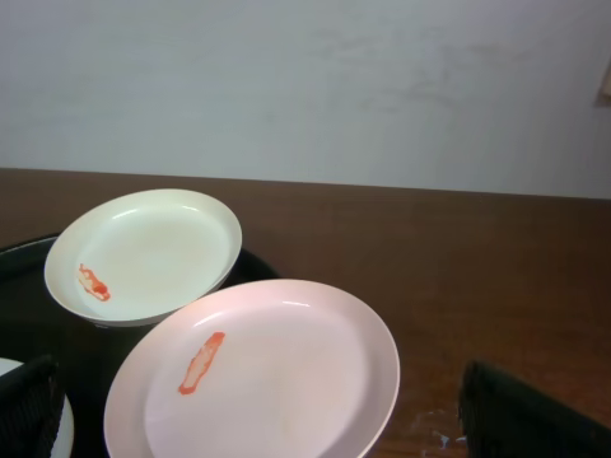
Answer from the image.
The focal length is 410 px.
(1) how far ahead of the gripper tips is the pale plate seen at 153,243 along its axis
Solution: That'd be 0.318 metres.
(2) how far ahead of the gripper tips is the white plate seen at 283,392 along its axis
Solution: That'd be 0.129 metres.
(3) Looking at the wrist feed, should the fingers be moved up or down to point at the white plate seen at 283,392?
Solution: Go down.
(4) Find the left/right offset of the white plate seen at 283,392 relative to the tips of the gripper.
Solution: My estimate is 0.015 metres right.
(5) The pale plate seen at 153,243 sideways from the fingers: how far?
Solution: Should be 0.113 metres left.
